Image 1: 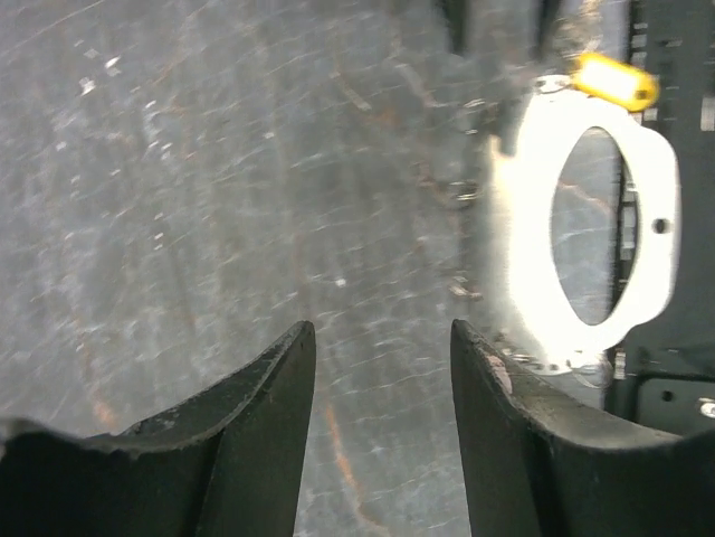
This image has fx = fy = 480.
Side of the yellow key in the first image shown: right.
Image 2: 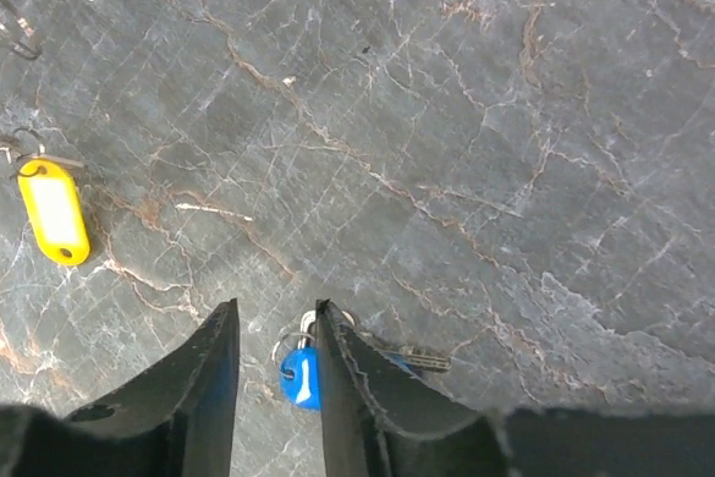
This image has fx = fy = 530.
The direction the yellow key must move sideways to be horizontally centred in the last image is right.
